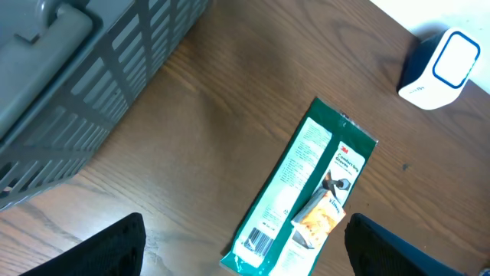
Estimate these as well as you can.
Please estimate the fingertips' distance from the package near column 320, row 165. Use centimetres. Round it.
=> around 33cm
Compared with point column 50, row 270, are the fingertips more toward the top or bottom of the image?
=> top
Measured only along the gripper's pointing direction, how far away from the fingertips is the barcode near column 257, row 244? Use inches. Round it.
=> around 7in
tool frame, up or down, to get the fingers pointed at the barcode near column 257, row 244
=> down
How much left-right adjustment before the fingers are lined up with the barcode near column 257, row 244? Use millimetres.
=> right: 16mm
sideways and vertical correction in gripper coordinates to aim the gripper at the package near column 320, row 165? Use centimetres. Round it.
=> right: 12cm; down: 14cm
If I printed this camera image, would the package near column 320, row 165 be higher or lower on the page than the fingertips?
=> higher
